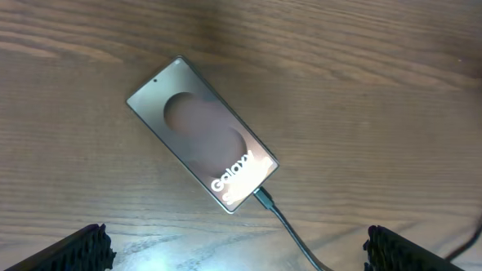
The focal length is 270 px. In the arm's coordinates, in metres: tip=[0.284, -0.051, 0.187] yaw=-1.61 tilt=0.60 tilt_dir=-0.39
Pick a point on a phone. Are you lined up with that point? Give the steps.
Phone: pixel (176, 103)
Where the gripper would land if lowered straight down: (200, 197)
Offset right in the image: about -0.027 m
Offset up in the image: about 0.097 m
Image right, in the arm's axes = (cos(yaw), sin(yaw)) = (cos(-1.61), sin(-1.61)) = (-0.039, -0.999)
Image up, in the arm's axes = (-sin(yaw), cos(yaw)) = (0.999, -0.039)
Move = offset right * image right + offset up * image up = -0.027 * (-0.039, -0.999) + 0.097 * (0.999, -0.039) = (0.098, 0.023) m
Target = tip + move = (0.284, -0.051) + (0.098, 0.023) = (0.382, -0.028) m
Distance to move = sqrt(0.098^2 + 0.023^2) = 0.101 m
Lined up (within 0.02 m)? 0.101 >= 0.02, so no
